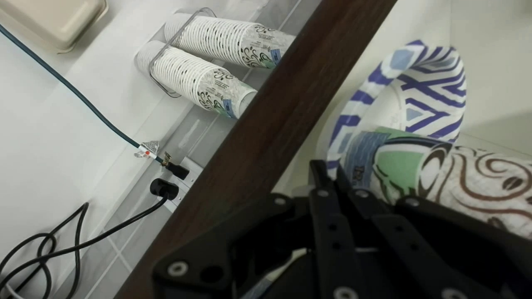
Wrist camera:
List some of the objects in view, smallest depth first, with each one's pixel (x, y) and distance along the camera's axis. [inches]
- patterned paper cup: [494, 189]; 5.1 in
- black power cord: [168, 190]; 25.3 in

